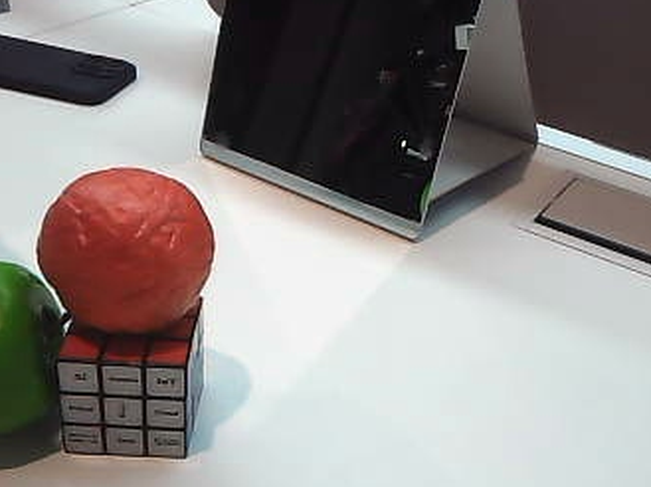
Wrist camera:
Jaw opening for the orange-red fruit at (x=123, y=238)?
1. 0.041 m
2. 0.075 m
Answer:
2.
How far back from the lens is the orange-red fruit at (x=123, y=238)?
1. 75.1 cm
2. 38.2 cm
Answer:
2.
